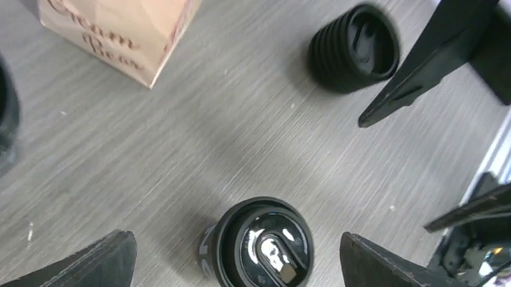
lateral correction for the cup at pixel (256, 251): right
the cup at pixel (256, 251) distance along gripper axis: 5.7cm
